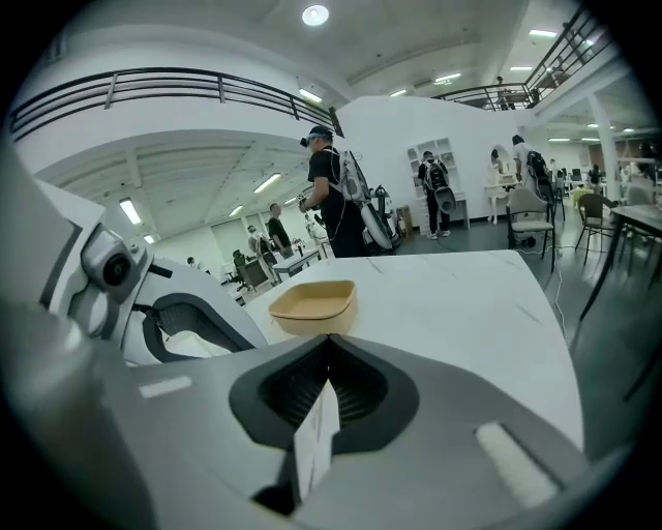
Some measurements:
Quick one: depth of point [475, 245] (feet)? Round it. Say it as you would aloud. Seven feet
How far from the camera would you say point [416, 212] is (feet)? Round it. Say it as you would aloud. Twelve feet
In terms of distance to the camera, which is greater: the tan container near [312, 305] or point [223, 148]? Point [223, 148]
